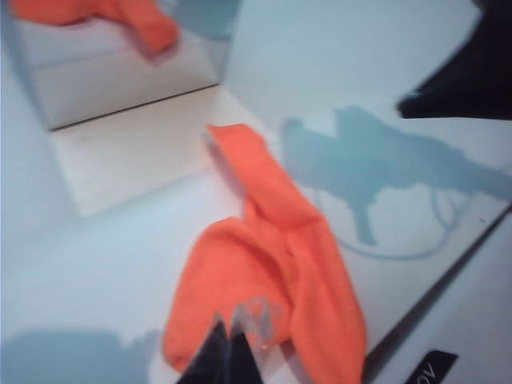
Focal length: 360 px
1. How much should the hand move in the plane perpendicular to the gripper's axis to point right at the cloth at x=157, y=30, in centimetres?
Left 8.7 centimetres, up 4.9 centimetres.
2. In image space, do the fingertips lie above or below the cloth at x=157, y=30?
Below.
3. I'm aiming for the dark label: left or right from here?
Right.
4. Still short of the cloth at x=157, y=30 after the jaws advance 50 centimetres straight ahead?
No.
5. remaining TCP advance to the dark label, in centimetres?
16.6 centimetres.
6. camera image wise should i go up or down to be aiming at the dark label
Down.
